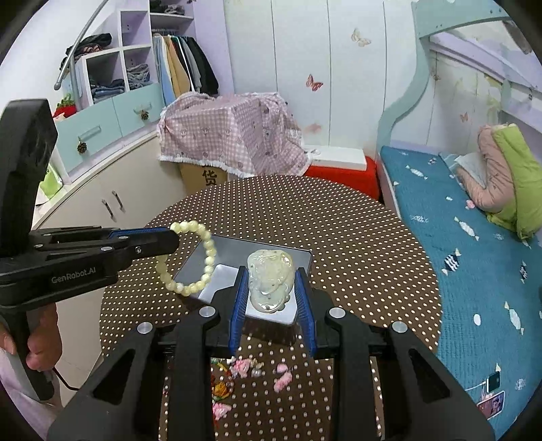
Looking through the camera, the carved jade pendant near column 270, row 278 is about 0.119 m away.
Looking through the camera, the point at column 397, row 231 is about 0.328 m away.
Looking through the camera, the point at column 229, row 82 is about 1.326 m away.
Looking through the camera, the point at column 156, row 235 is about 0.133 m away.
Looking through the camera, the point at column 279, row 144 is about 1.267 m away.
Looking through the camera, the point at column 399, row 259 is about 0.282 m away.
